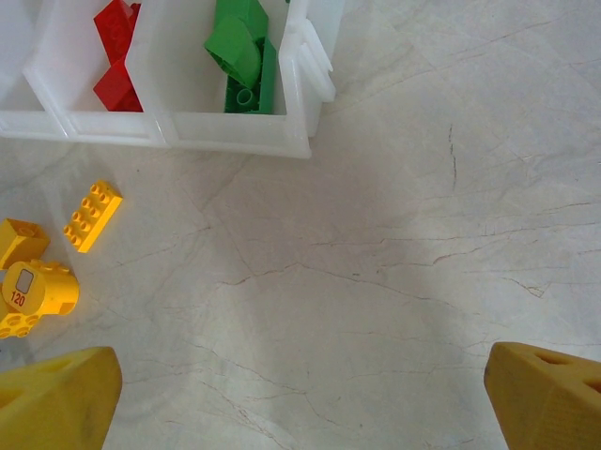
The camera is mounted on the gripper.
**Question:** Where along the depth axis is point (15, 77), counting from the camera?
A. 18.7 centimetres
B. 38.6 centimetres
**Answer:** B.

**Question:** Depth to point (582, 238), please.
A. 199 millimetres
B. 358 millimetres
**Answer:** A.

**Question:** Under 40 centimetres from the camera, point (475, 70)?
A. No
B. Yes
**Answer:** B.

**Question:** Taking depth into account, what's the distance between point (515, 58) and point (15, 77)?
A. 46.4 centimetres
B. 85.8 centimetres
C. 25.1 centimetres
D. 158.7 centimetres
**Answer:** A.

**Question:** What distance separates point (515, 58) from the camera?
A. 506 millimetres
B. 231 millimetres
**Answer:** B.

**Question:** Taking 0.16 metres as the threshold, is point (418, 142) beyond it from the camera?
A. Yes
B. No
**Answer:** A.

